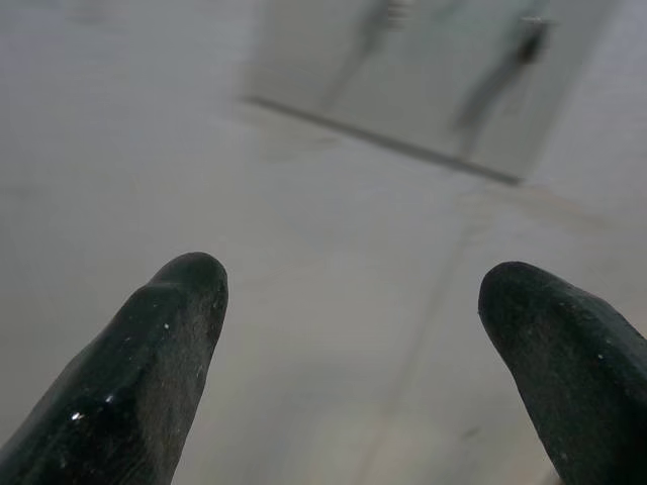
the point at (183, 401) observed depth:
0.075 m.
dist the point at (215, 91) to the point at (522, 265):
0.374 m.
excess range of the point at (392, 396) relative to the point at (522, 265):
0.472 m.
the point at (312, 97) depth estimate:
0.401 m.
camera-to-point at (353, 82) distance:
0.394 m.
